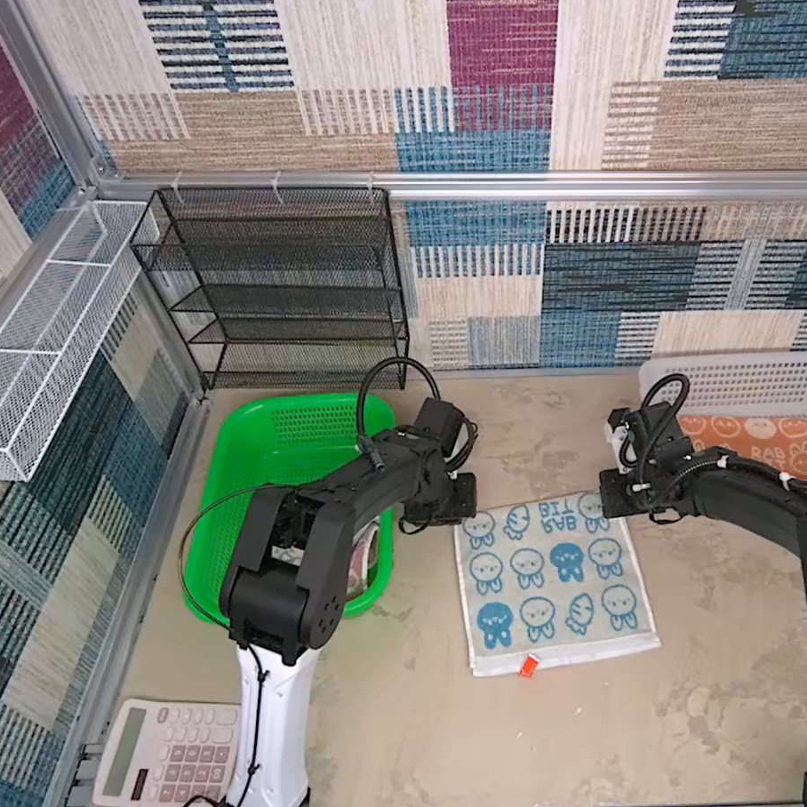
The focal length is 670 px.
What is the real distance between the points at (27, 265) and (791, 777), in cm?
111.0
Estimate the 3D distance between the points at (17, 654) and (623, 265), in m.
0.993
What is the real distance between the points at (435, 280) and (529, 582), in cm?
51.6
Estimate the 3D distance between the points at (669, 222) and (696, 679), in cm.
67.0
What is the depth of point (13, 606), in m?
0.796
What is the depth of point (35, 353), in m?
0.782
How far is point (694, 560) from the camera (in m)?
0.986
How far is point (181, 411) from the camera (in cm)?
123.2
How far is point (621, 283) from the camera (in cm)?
113.1
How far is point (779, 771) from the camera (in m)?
0.810
